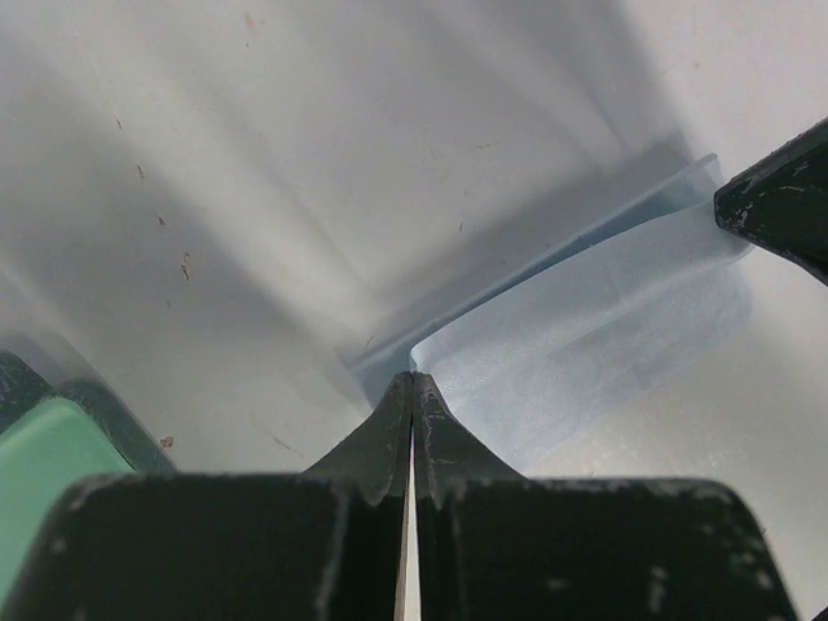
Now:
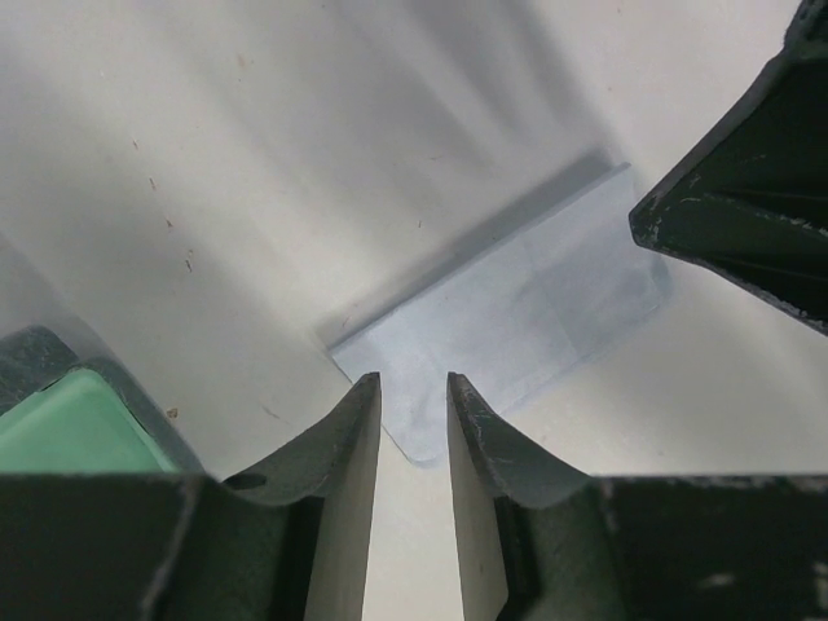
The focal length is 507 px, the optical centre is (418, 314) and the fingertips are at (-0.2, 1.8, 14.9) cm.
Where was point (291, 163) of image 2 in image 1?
[308, 149]
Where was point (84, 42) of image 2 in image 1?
out of view
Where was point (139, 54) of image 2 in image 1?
[122, 9]
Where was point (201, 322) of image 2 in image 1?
[200, 339]
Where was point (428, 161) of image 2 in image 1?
[474, 150]
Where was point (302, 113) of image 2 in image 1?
[322, 87]
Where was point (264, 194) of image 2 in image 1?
[275, 187]
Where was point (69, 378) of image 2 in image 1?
[40, 408]
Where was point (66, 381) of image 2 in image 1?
[37, 411]
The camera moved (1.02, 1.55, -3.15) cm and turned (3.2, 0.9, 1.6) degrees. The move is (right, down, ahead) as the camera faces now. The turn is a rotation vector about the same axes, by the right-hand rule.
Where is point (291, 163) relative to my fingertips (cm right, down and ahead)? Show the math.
Same point in image 1: (308, 149)
Lens distortion: small
Without the rotation = (308, 149) rotated by (-3.2, -0.9, -1.6) degrees = (297, 182)
Shift in y = 182 - 163 = 19 px
Pixels from centre = 182 - 314 = -132 px
Depth = (focal length * move down - pixels from centre * move ahead) / shift = (507 * 1.55 - (-132) * (-3.15)) / 19 = (785.85 - 415.8) / 19 = 370.05 / 19 = 19.5 cm
Right of the camera = (x - centre x) * depth / focal length = (291 - 418) * 19.5 / 507 = -4.9 cm
Down from the camera = (y - centre y) * depth / focal length = (163 - 314) * 19.5 / 507 = -5.8 cm
From the fingertips = (right, down, depth) - fingertips = (-4.9, -5.8, 19.5) - (-0.2, 1.8, 14.9) = (-4.7, -7.6, 4.6) cm
Is that point where the fingertips would close? no
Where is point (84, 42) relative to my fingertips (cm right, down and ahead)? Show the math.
Same point in image 1: out of view, so can't triangulate
Estimated depth: about 17.1 cm
Right of the camera: about -11.4 cm
Down from the camera: about -9.3 cm
From the fingertips = (right, down, depth) - fingertips = (-11.4, -9.3, 17.1) - (-0.2, 1.8, 14.9) = (-11.2, -11.1, 2.2) cm
Is that point where the fingertips would close? no
